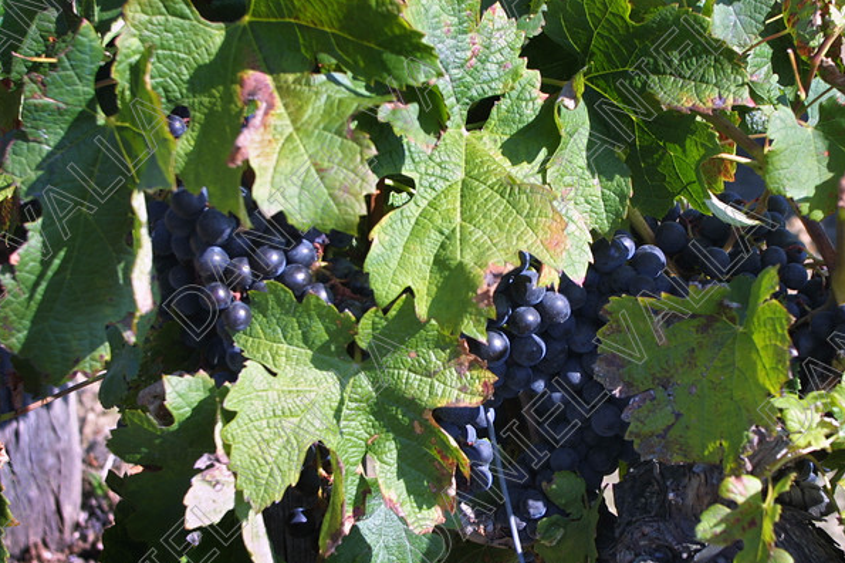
Say the depth of the green grape leaf at (75,213). In millimetres, please. Answer in JSON. Answer: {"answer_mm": 582}
how far apart the surface at (442,297) and the green grape leaf at (75,213)
In millimetres, please. Answer in JSON. Answer: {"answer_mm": 148}
Say the depth of the surface at (442,297). In millimetres, please. Answer in JSON. Answer: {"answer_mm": 590}
How far away from the viewer does the surface at (386,459) sit (millimetres)? Answer in JSON. Answer: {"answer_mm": 619}
The surface at (729,88) — depth (millimetres)? Answer in JSON. Answer: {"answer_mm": 613}
